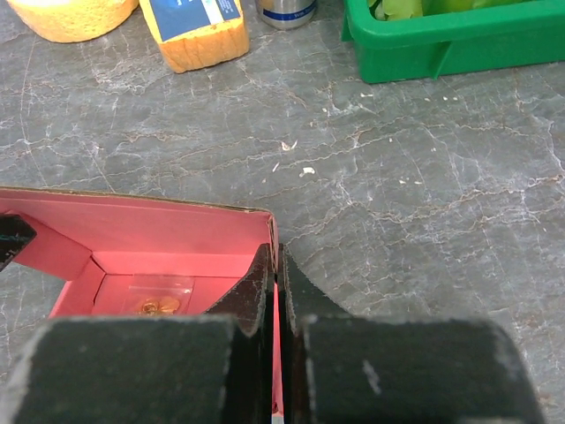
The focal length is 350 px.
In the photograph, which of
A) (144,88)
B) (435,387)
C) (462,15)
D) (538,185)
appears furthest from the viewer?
(144,88)

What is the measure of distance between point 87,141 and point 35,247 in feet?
0.411

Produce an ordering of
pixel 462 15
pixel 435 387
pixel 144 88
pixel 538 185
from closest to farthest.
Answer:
pixel 435 387 < pixel 462 15 < pixel 538 185 < pixel 144 88

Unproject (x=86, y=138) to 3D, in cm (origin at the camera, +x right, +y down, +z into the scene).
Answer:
(-15.0, -5.7, 26.4)

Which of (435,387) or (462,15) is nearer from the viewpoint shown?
(435,387)

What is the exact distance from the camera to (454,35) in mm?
203

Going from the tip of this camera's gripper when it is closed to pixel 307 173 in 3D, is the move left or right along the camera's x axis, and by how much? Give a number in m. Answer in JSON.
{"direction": "right", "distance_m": 0.021}

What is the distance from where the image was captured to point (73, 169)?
255 mm

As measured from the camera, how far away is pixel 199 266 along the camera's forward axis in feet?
0.689

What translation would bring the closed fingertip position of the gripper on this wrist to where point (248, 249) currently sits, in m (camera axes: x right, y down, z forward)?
(-0.016, 0.002, 0.042)

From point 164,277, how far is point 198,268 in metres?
0.024

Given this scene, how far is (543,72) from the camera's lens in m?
0.257

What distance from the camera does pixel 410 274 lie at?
21.5 centimetres

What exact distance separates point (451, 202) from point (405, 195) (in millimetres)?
30

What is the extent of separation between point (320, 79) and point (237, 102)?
0.068 metres

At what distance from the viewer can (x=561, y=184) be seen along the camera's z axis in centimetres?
22.7

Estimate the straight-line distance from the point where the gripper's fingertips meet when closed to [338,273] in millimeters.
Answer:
81

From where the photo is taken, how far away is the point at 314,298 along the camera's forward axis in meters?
0.091

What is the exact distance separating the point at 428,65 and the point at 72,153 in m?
0.270

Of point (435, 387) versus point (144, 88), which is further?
point (144, 88)

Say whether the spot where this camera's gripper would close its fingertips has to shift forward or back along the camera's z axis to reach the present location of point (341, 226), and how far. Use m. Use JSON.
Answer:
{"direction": "forward", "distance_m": 0.078}

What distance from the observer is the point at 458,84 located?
10.17 inches

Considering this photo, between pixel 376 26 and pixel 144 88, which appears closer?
pixel 376 26

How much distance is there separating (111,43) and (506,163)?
1.070 ft

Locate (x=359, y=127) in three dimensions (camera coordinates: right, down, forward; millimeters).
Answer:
(57, -62, 251)

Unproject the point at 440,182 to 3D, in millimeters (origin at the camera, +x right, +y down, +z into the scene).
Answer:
(109, -20, 233)

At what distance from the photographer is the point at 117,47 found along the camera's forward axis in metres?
0.292
